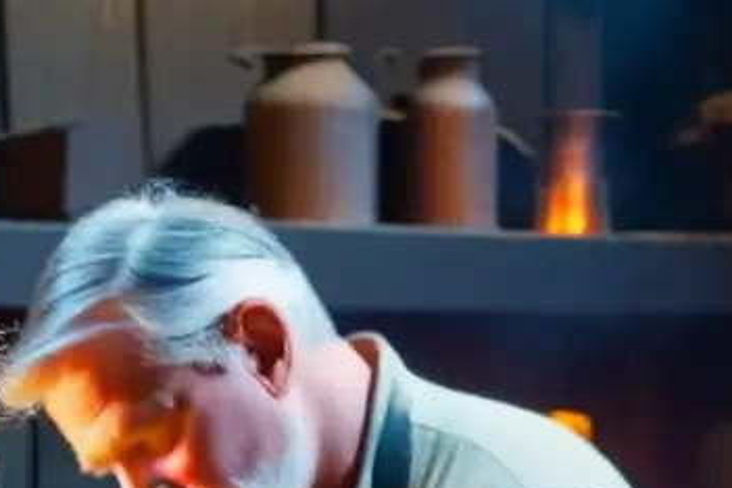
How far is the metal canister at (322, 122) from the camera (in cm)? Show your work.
Edges: (315, 41), (315, 223)
Physical size ≈ 24.5 cm
Size in the image = 223 − 41 = 182 px
Focal length ≈ 3690 px
Depth = focal length × physical size / size in the image = 3690 × 24.5 / 182 = 496.7 cm
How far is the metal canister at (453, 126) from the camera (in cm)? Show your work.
Edges: (453, 45), (453, 228)
Physical size ≈ 25.1 cm
Size in the image = 228 − 45 = 183 px
Depth = focal length × physical size / size in the image = 3690 × 25.1 / 183 = 506.1 cm
